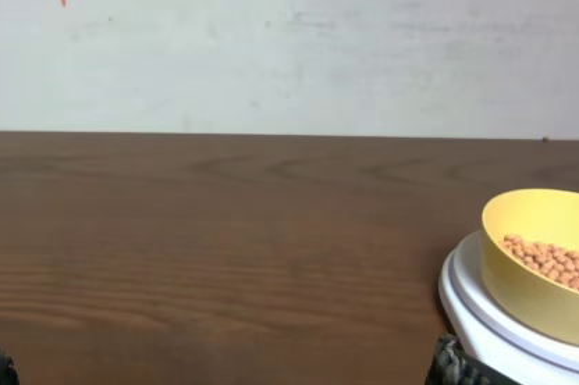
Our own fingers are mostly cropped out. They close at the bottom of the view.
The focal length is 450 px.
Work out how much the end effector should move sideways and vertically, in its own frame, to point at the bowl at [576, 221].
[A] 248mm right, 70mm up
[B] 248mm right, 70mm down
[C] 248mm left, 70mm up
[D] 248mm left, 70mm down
B
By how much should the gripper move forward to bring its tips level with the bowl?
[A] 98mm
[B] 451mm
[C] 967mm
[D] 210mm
D
